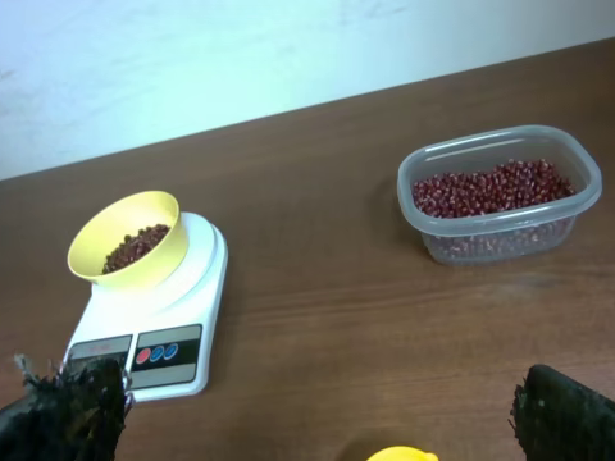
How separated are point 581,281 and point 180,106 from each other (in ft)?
2.06

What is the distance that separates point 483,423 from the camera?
28.8 cm

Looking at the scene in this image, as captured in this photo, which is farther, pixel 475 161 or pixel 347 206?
pixel 347 206

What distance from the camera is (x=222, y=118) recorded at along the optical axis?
2.354 ft

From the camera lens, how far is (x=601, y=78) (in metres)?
0.54

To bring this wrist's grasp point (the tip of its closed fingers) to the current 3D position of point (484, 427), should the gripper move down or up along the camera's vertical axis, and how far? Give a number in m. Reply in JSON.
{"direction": "down", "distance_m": 0.104}

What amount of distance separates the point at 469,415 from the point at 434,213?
17.4 centimetres

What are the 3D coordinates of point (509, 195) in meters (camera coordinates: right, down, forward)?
(0.191, -0.033, 0.385)

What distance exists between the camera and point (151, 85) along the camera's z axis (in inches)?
26.76

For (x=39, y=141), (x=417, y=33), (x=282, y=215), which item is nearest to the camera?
(x=282, y=215)

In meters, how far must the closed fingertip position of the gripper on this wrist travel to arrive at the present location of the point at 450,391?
0.26

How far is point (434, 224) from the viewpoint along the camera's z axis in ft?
1.09

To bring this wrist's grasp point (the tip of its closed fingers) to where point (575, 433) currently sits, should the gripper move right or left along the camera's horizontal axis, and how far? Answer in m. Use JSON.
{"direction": "right", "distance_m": 0.045}

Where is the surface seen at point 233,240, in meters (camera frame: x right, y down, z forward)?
(-0.088, 0.012, 0.506)

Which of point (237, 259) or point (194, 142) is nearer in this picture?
point (237, 259)

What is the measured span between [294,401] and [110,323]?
211 millimetres

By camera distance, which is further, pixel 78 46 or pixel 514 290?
pixel 78 46

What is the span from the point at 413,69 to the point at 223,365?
0.52m

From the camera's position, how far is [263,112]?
0.70 meters

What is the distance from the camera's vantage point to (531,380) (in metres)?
0.09

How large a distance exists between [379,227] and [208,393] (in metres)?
0.24

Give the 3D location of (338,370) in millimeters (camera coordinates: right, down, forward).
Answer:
(27, 118, 348)

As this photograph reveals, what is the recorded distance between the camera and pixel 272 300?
422 millimetres

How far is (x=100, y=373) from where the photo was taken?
0.09m

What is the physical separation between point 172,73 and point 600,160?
1.981 ft

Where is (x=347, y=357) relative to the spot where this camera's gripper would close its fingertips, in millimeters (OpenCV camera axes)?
(31, 74, 259)

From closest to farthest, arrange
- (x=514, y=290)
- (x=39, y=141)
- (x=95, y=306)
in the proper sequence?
1. (x=514, y=290)
2. (x=95, y=306)
3. (x=39, y=141)
